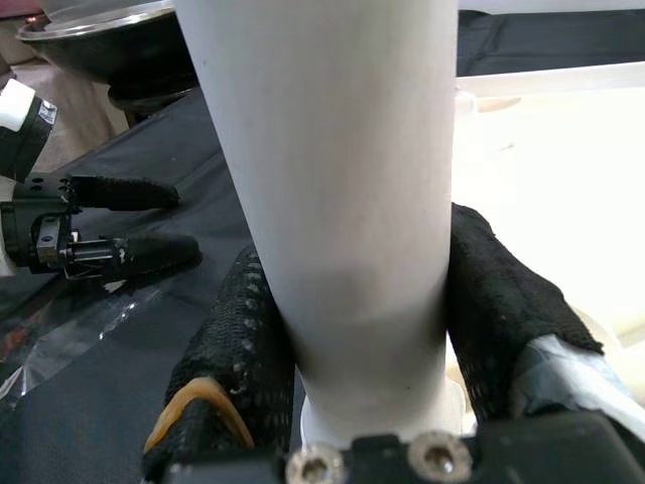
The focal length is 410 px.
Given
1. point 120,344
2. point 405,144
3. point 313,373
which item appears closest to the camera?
point 405,144

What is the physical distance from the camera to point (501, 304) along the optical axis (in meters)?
0.059

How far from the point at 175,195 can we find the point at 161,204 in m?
0.013

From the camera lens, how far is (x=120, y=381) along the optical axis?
0.199 m

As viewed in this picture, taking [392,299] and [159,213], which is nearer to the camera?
[392,299]

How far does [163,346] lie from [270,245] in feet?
0.593

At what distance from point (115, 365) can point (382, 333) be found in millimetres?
188

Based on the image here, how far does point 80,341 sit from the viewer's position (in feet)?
0.732

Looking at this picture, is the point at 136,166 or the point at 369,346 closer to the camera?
the point at 369,346

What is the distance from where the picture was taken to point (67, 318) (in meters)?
0.238

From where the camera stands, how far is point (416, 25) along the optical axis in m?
0.050

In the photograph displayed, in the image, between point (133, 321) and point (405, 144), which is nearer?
point (405, 144)

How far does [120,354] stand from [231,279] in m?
0.172

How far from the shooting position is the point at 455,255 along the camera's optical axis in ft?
0.236

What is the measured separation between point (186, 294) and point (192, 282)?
11 mm

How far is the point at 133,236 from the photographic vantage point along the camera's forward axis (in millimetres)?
264

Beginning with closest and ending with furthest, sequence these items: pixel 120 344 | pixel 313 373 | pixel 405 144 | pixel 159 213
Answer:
pixel 405 144, pixel 313 373, pixel 120 344, pixel 159 213

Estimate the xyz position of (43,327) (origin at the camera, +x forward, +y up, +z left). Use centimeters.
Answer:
(23.4, -5.1, 16.0)

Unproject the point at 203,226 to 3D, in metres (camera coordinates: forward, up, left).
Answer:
(0.302, 0.009, 0.088)

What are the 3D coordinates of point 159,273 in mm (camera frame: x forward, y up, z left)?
(259, -23, 103)

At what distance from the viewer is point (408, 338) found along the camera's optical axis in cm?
7.0

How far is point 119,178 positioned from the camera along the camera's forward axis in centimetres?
30.6

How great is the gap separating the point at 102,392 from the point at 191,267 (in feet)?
0.296
